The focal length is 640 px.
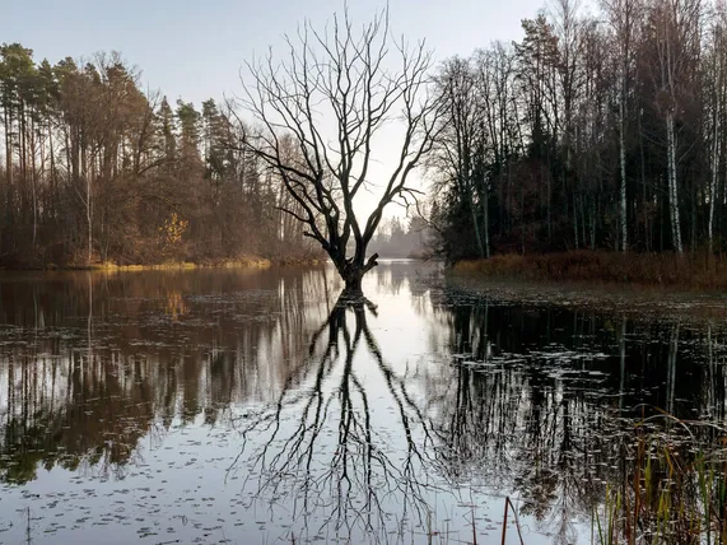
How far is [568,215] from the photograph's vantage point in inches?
1389

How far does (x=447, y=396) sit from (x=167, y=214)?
48.4m

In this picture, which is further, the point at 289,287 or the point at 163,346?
the point at 289,287

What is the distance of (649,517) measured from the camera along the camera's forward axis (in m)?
4.01

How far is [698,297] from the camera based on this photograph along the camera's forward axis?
18.8 meters

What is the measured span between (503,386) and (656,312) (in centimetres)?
900

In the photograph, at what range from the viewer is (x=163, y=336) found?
1276cm

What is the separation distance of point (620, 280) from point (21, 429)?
22271 millimetres

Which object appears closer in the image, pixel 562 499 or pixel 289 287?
pixel 562 499

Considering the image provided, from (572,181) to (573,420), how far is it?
29830 mm

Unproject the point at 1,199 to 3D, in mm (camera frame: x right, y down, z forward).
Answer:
(-26323, -5329, 46432)

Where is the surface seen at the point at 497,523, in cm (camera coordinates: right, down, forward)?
(87, 163, 413)

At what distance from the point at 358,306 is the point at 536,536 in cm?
1633

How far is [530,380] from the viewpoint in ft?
28.1

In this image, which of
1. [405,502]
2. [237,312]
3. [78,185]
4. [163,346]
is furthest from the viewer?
[78,185]

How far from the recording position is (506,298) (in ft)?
69.7

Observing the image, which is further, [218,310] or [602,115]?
[602,115]

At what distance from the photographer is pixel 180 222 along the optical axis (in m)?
53.9

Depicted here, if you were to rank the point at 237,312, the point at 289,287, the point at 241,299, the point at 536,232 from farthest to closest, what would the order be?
the point at 536,232
the point at 289,287
the point at 241,299
the point at 237,312

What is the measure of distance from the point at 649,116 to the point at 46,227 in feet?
130

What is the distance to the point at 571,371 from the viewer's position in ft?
29.9

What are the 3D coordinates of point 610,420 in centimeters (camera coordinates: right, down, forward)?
(251, 151, 648)

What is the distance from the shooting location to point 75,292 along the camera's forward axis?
24.7 m
